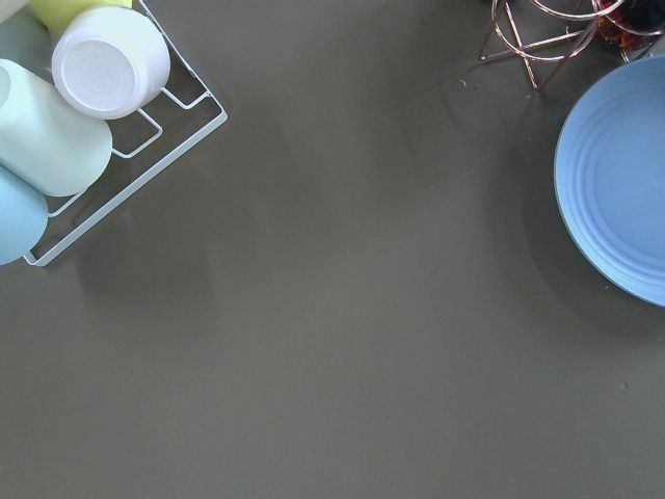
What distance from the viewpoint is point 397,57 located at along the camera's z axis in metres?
0.463

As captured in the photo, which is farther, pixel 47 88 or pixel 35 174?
pixel 35 174

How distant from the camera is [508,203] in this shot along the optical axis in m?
0.440

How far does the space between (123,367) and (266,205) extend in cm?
19.8

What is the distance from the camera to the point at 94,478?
16.90 inches

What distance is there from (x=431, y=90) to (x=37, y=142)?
33.1cm

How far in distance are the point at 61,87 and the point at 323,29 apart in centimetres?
25.6

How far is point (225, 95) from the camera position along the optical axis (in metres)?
0.468

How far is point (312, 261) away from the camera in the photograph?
1.454 feet

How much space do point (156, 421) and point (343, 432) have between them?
0.168 m

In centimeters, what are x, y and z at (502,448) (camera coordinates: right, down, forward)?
(14.5, 16.8, 41.3)

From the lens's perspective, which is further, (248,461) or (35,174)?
(248,461)

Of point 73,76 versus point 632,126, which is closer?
point 73,76

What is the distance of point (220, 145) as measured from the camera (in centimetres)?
46.2

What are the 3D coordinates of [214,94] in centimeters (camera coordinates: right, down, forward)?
(-11.5, -15.3, 46.9)

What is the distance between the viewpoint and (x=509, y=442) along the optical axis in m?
0.413

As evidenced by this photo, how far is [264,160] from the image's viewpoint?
0.458 metres
